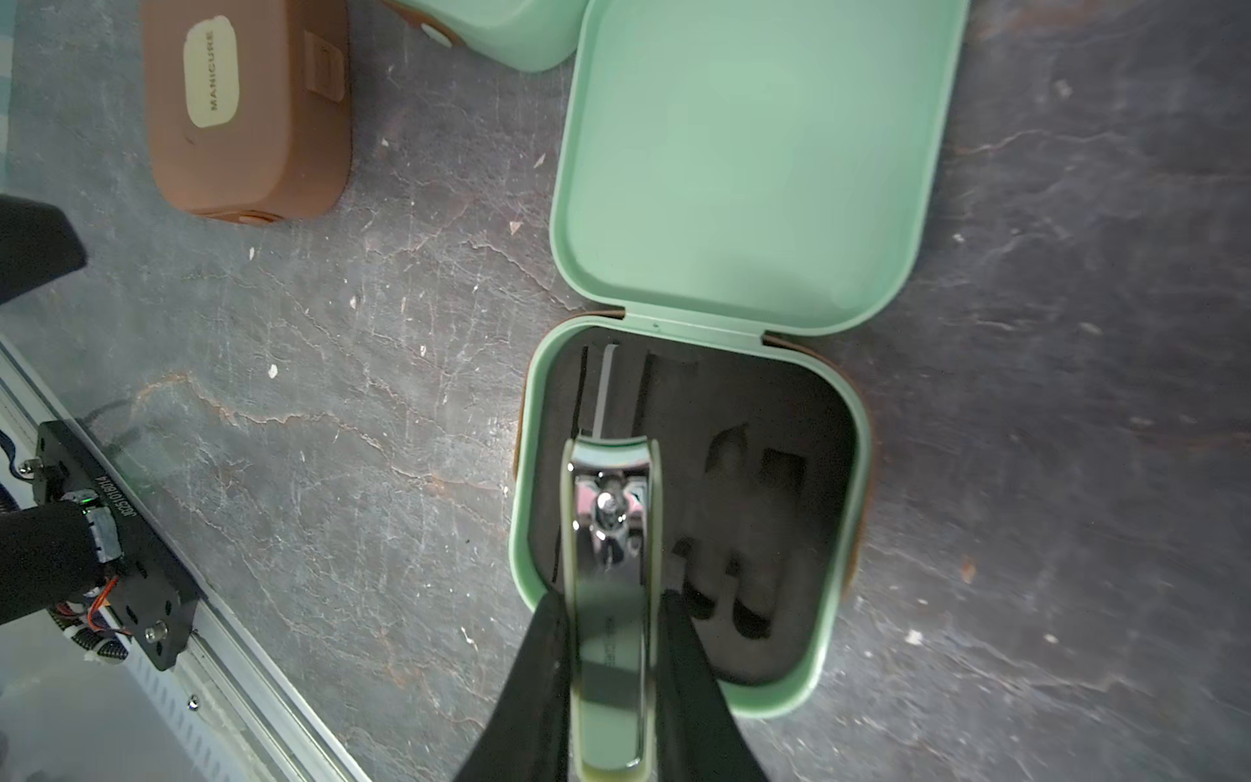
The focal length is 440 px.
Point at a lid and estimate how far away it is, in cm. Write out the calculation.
Location: (753, 126)
Edge pixels: (567, 120), (931, 177)
Size in pixels = √((931 − 567)² + (177 − 120)²) = 368 px
Real size ≈ 11.5 cm
Distance from the camera = focal length × real size ÷ size in pixels = 440 × 11.5 ÷ 368 = 13.8 cm
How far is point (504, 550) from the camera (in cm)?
18.8
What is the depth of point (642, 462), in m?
0.08
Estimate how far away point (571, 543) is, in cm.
8.5
